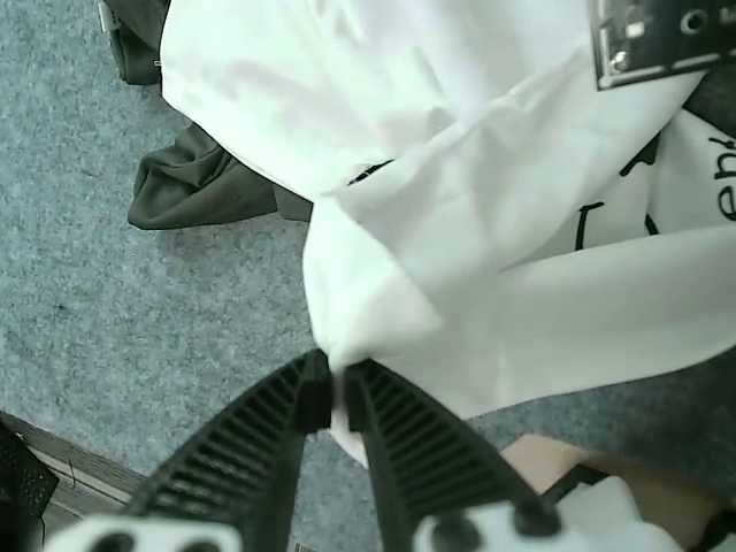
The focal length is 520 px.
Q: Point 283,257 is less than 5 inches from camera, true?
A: no
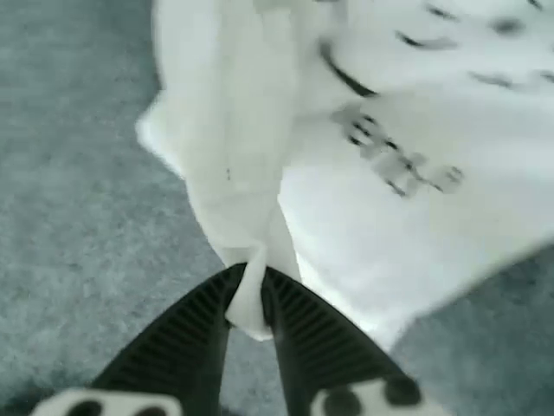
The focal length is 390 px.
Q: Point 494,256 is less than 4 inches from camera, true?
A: no
